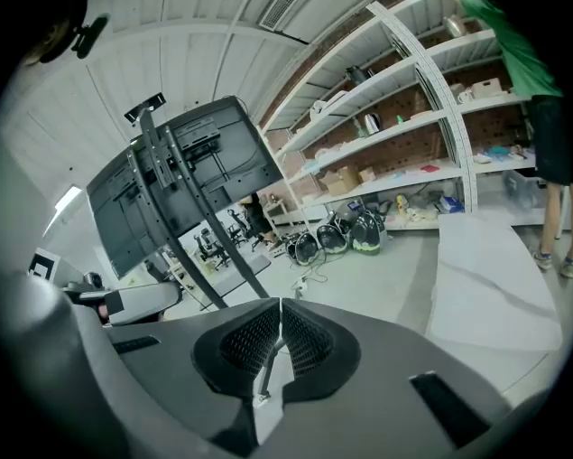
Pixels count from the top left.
[request] Is it the spot at pixel (374, 244) or the spot at pixel (339, 248) that's closer to the camera?
[reply] The spot at pixel (374, 244)
[request] Between the spot at pixel (215, 202) and the spot at pixel (380, 204), how far is it? (Unit: m) Roughly is fine.
[reply] Roughly 1.8 metres
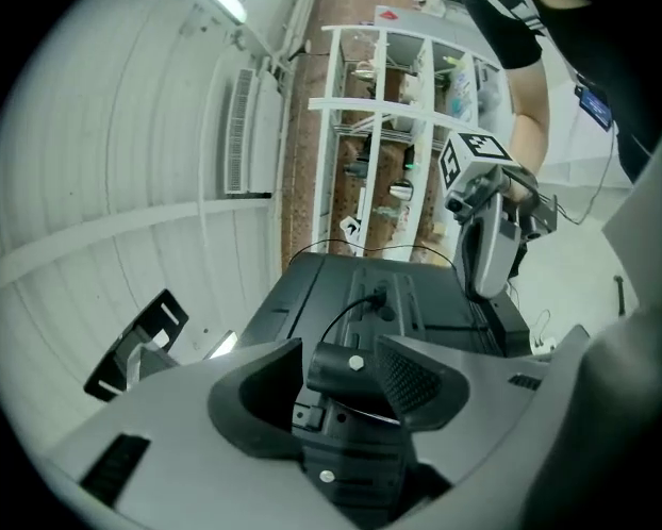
[request] Is it the spot at pixel (266, 143) or the spot at pixel (250, 293) that's closer to the camera?
[reply] The spot at pixel (266, 143)
[request] Between the spot at pixel (386, 265) and the spot at pixel (200, 164), how far is it? (Unit: m) Roughly is fine.
[reply] Roughly 1.4 metres
